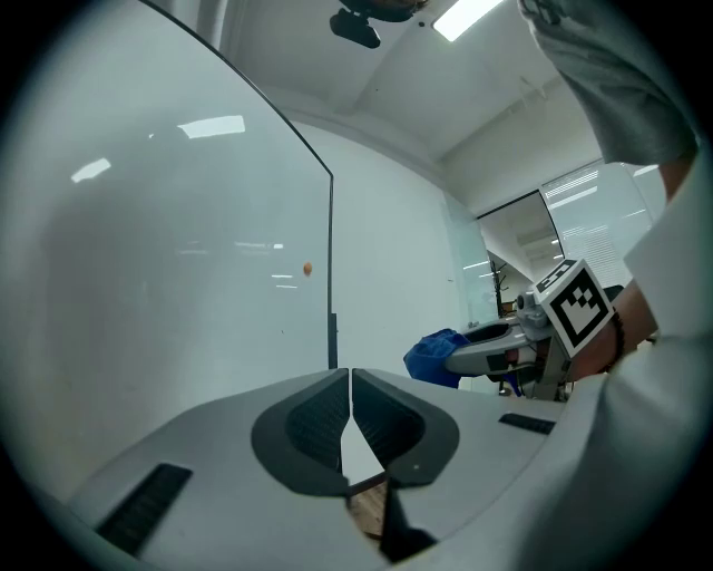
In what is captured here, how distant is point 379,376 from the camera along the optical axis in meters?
0.088

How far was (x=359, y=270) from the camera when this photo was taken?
881mm

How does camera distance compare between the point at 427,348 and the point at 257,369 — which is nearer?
the point at 427,348

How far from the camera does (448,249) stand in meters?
1.372

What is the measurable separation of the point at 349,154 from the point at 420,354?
1.403 metres

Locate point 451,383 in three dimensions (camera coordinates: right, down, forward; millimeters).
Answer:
(107, 108, 155)

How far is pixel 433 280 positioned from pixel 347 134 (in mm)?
1507

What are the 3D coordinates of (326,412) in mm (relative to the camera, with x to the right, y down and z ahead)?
(-15, 68, 77)

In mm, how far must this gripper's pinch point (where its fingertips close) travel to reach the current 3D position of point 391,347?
858

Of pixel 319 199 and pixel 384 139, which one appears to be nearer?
pixel 319 199

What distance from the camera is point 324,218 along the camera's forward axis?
557mm

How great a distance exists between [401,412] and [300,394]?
1.86 inches

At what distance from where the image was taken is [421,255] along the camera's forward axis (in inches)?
45.86

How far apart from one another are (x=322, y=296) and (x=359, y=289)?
0.382m

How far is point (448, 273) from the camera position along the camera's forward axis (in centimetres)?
129.1

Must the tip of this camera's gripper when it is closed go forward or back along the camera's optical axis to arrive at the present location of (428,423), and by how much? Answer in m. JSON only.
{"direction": "back", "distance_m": 0.061}

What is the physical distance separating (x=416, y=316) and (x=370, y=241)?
544mm

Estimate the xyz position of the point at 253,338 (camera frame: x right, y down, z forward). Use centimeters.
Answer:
(-18.7, 9.8, 27.3)

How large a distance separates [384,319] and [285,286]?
2.144ft

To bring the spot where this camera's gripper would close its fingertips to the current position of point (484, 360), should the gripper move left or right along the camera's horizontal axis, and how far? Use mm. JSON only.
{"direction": "right", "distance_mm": 120}

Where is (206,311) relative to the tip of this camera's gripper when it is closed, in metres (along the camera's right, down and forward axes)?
(-0.231, -0.014, 0.092)

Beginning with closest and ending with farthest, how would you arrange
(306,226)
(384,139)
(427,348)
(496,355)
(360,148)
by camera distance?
(496,355) < (427,348) < (306,226) < (360,148) < (384,139)

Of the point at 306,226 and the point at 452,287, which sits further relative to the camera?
the point at 452,287

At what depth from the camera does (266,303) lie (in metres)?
0.312

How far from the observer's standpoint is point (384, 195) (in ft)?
3.693

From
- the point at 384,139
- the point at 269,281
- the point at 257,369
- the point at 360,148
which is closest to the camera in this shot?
the point at 257,369

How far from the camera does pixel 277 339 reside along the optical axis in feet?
1.069
